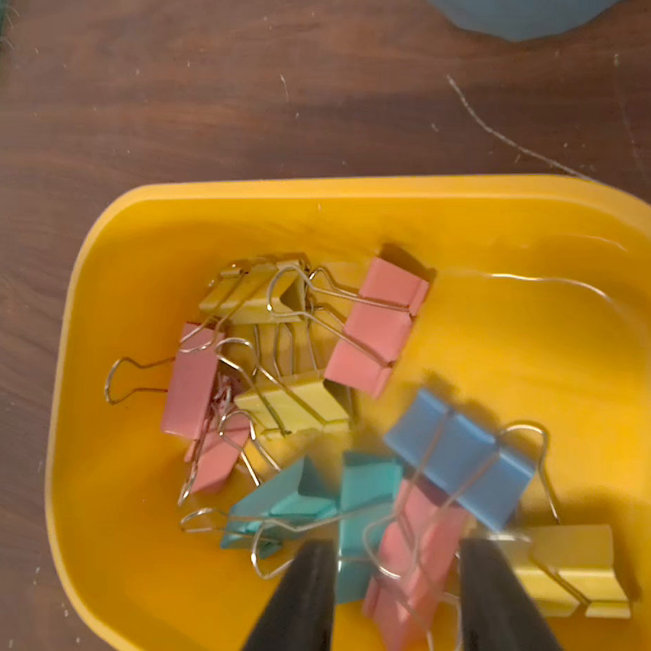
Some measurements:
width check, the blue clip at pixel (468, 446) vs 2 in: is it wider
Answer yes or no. No
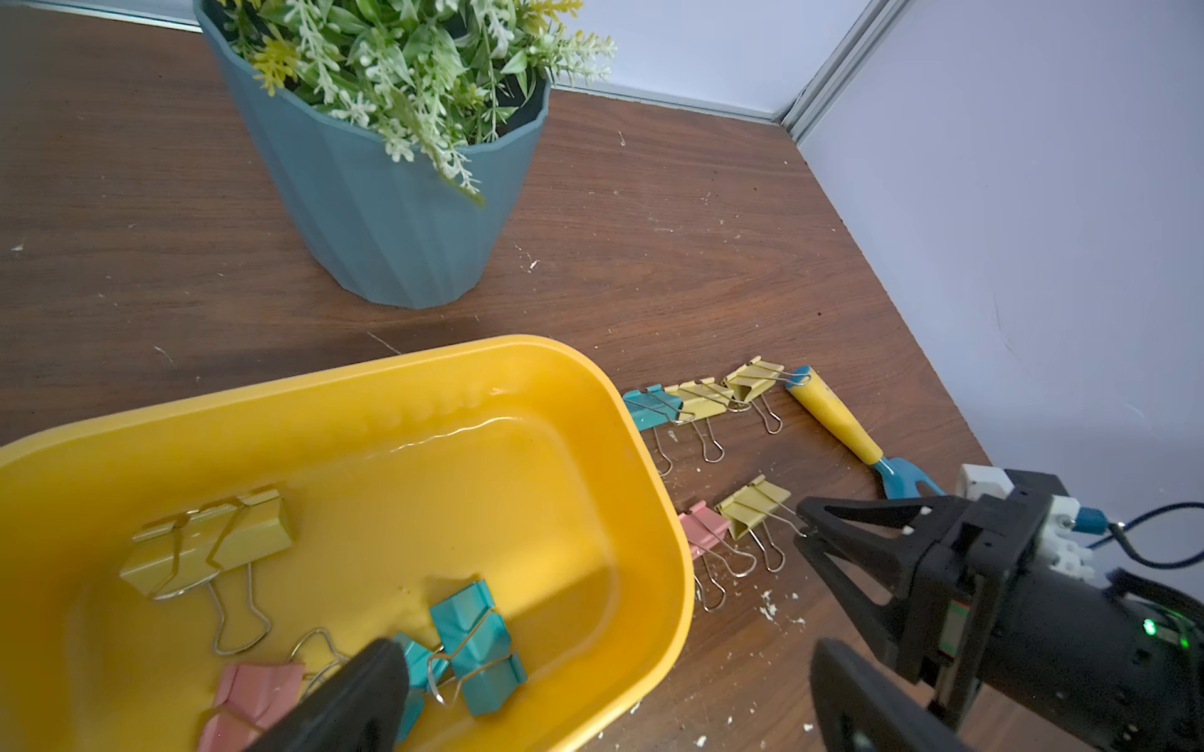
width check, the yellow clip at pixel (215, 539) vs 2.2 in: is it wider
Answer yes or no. No
